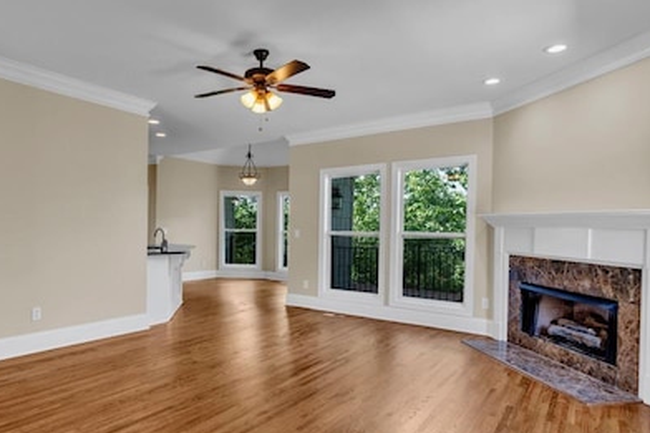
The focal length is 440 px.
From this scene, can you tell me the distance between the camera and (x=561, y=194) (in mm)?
4534

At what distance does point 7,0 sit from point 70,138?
1822mm

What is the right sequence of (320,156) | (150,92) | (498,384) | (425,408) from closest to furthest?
(425,408) → (498,384) → (150,92) → (320,156)

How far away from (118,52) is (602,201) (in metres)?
4.33

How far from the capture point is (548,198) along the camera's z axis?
4.70 meters

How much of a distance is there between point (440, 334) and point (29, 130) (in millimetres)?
5024

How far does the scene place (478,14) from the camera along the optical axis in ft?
10.6

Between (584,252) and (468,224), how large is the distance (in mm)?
1611

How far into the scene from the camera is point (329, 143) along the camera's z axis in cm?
681

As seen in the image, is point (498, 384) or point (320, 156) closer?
point (498, 384)

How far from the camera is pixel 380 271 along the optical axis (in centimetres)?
629

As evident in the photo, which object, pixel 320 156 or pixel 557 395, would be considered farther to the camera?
pixel 320 156

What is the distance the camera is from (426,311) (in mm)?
5900

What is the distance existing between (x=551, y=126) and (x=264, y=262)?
756 cm

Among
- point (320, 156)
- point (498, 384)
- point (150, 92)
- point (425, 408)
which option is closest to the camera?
point (425, 408)

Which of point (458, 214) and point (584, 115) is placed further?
point (458, 214)

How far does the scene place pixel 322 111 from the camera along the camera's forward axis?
5.69 meters

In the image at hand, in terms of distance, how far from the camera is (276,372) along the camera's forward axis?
12.5 ft

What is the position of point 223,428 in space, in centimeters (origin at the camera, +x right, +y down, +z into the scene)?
(-65, 134, 269)

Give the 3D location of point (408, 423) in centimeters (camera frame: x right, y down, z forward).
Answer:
(53, 136, 294)

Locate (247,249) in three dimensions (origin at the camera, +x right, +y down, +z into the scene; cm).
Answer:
(-201, 85, 1096)

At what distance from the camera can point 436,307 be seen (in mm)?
5832

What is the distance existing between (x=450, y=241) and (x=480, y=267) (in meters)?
0.51
